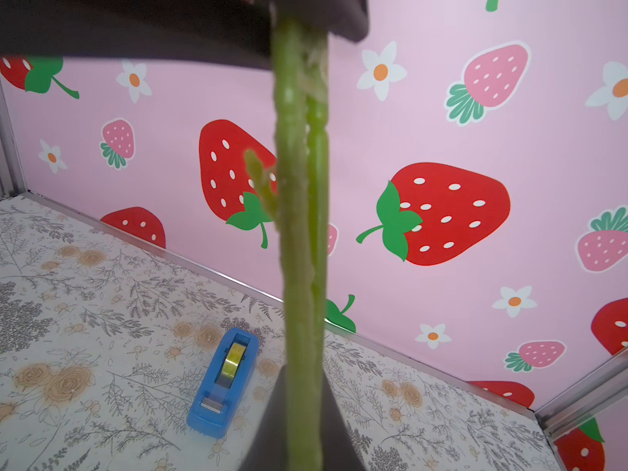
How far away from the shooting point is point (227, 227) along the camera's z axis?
51.3 centimetres

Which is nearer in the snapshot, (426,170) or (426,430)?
(426,170)

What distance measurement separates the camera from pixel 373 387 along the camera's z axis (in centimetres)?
46.3

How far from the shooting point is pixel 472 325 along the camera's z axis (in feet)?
1.656

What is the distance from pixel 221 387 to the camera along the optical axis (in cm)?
34.5

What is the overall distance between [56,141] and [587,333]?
102.2cm

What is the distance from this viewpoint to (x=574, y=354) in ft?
1.597

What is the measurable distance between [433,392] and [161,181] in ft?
2.076

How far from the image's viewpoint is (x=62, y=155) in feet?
1.665

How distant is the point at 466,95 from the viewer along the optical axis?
0.356 meters

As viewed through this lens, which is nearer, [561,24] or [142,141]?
[561,24]

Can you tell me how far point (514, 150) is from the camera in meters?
0.376

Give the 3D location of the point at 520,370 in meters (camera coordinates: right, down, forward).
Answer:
(0.390, 0.239, 0.524)

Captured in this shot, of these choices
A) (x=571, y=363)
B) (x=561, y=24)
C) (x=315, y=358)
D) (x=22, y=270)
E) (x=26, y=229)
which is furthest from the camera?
(x=571, y=363)

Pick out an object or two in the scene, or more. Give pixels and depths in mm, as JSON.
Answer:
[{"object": "tape", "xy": [224, 387], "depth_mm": 346}]

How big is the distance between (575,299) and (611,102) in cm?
27.6

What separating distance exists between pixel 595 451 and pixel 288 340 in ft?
2.358

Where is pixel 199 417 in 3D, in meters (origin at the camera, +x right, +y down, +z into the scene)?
(-0.140, 0.205, 0.316)
